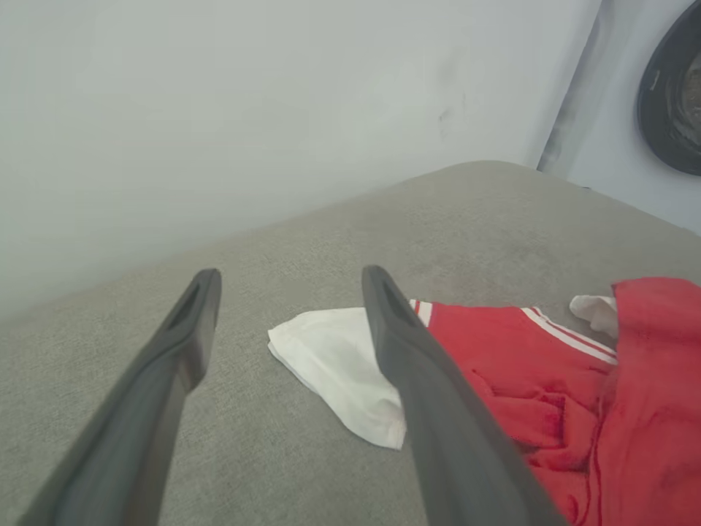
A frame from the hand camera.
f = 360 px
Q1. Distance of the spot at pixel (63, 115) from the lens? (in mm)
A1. About 368 millimetres

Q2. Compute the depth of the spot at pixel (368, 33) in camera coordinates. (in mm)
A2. About 569 millimetres

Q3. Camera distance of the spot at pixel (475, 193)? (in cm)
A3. About 52.5 centimetres

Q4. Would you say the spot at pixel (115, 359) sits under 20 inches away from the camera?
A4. Yes

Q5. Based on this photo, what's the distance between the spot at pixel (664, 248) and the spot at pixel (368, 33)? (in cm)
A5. About 50.3 centimetres

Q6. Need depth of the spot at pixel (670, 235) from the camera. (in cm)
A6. About 47.9 centimetres

